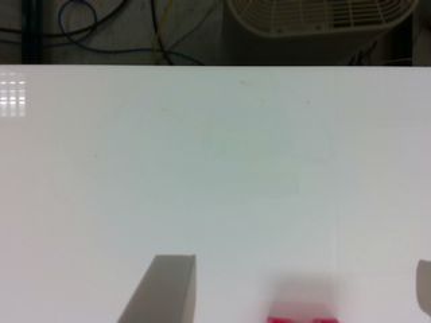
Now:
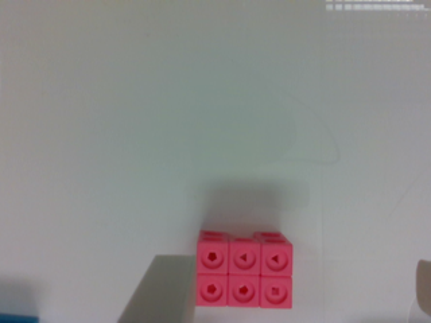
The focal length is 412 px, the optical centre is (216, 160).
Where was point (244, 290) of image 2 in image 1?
out of view
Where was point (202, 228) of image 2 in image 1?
[269, 315]
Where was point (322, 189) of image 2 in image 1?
[369, 282]
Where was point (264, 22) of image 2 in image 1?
[320, 142]
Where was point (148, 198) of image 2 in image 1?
[224, 290]
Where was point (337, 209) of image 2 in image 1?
[382, 299]
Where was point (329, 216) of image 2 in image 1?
[375, 305]
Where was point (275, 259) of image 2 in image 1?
out of view
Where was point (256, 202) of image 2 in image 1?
[314, 294]
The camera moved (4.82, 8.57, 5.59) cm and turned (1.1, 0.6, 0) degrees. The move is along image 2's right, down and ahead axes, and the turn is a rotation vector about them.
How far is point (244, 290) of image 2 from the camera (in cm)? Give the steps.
Same point in image 1: out of view, so can't triangulate
Depth by eye ≈ 23.9 cm
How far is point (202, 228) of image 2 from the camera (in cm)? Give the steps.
Same point in image 1: (269, 315)
Lens distortion: small
Without the rotation = (269, 315) rotated by (-1.1, -0.6, 0) degrees = (265, 324)
Shift in y = 324 - 228 = 96 px
Pixels from centre = 324 - 160 = 164 px
Depth = (focal length * move down - pixels from centre * move ahead) / shift = (412 * 8.57 - 164 * 5.59) / 96 = (3530.84 - 916.76) / 96 = 2614.08 / 96 = 27.2 cm
